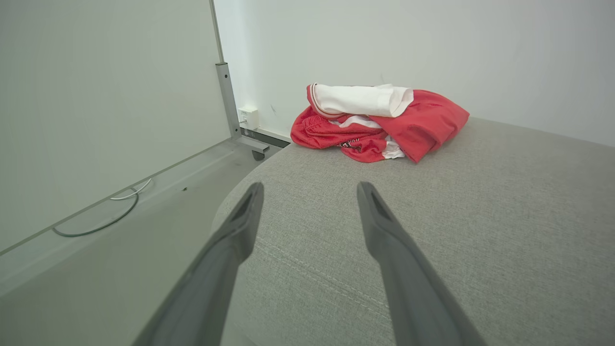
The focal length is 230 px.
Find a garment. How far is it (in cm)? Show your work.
Pixel: (375, 138)
Opposite edges: (295, 121), (459, 129)
Size in pixels = sqrt((459 - 295)^2 + (129 - 121)^2) = 164 px
True size ≈ 25.4 cm
Distance = focal length * true size / size in pixels = 230 * 25.4 / 164 = 35.6 cm
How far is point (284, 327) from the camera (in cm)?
21.5
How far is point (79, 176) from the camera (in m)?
0.671
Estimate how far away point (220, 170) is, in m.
1.094
